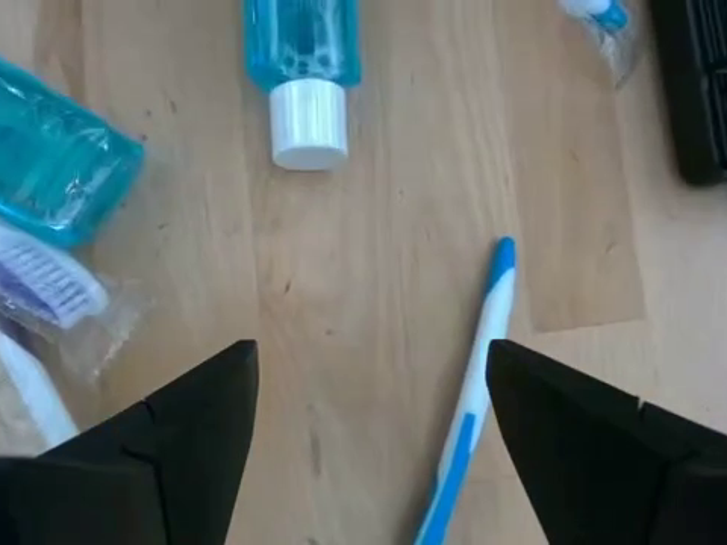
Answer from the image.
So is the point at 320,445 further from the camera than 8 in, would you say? No.
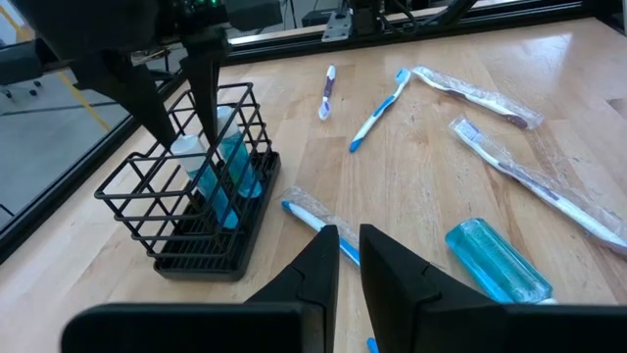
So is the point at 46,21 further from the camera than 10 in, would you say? No.
